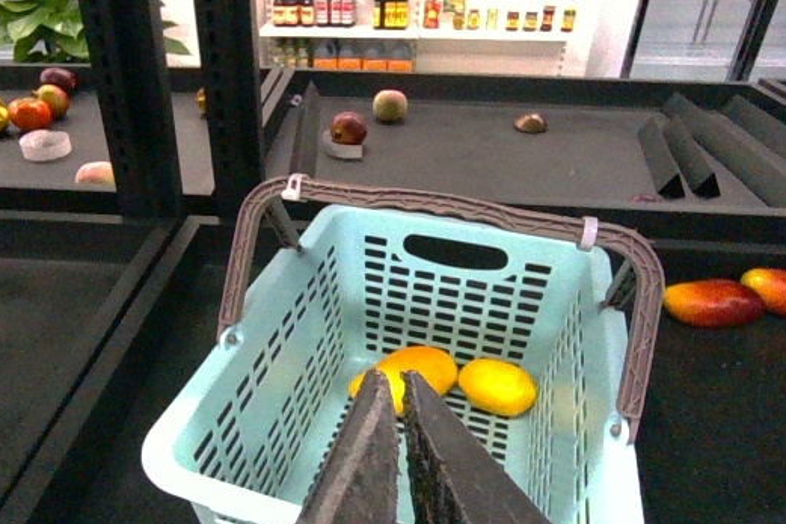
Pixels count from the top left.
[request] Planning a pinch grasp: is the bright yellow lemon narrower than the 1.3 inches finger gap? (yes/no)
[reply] no
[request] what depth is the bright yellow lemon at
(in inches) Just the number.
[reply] 24.4
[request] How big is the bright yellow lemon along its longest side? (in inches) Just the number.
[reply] 3.2
